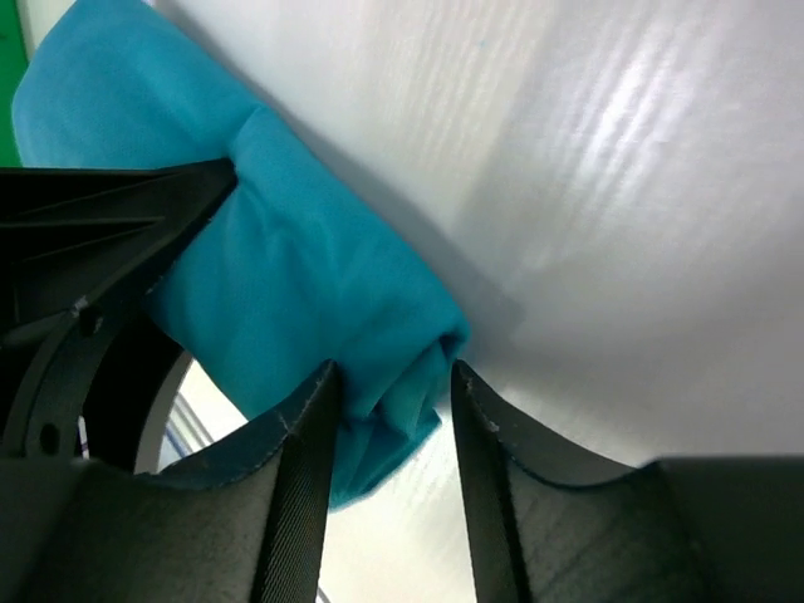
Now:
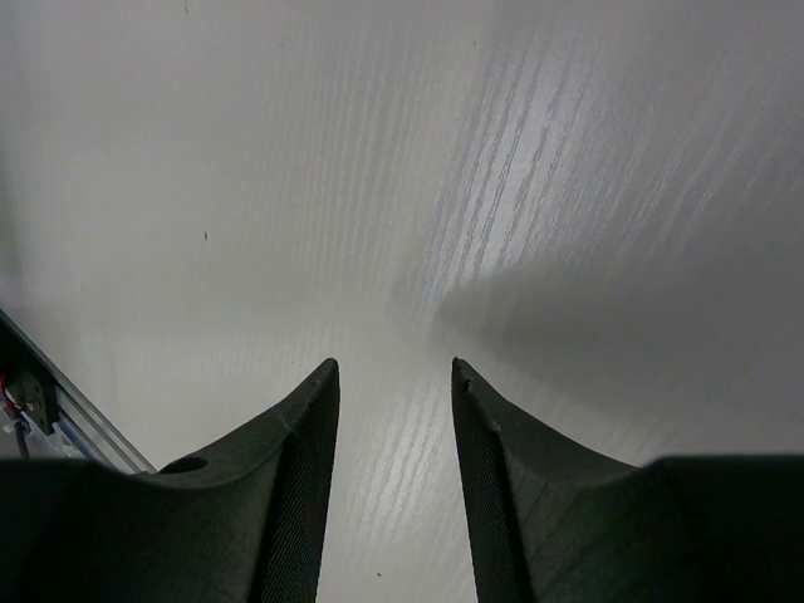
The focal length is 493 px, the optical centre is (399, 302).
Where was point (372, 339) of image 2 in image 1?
hidden
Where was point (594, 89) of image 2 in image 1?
out of view
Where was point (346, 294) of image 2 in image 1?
[514, 382]
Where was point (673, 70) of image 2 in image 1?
out of view
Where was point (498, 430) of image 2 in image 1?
on the gripper
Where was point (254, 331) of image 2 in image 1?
hidden
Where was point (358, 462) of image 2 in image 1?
hidden
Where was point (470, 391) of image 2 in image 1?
on the gripper
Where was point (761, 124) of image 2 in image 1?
out of view
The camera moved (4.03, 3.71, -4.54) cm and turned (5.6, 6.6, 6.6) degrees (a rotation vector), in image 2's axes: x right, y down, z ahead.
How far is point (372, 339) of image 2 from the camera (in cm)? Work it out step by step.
In image 1: hidden, so can't triangulate
Depth ≈ 18.7 cm
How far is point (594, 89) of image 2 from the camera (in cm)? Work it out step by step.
In image 1: out of view, so can't triangulate
Depth ≈ 11.8 cm
